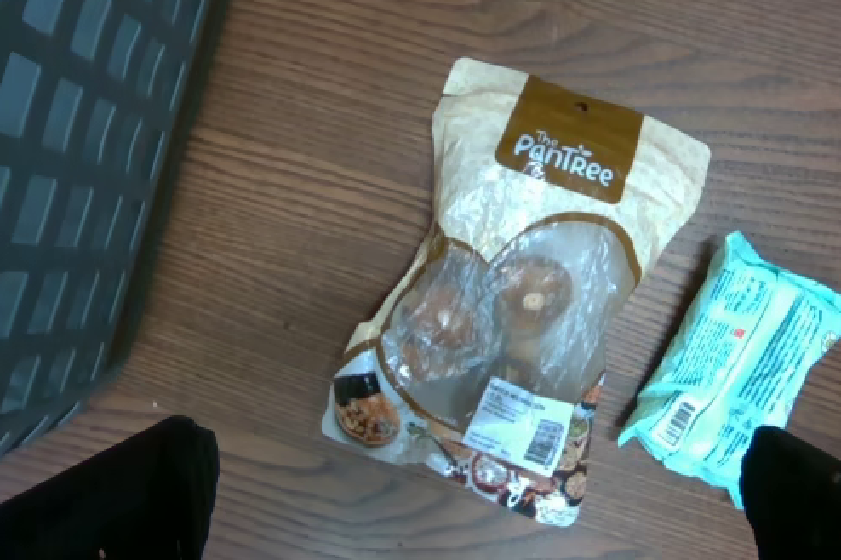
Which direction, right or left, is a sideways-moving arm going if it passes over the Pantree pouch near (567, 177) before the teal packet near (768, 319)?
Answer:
right
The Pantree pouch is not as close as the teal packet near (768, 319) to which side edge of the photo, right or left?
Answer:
right
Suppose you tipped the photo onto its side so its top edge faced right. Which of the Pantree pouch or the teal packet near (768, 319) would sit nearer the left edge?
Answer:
the teal packet
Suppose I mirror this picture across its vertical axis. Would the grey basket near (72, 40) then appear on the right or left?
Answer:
right
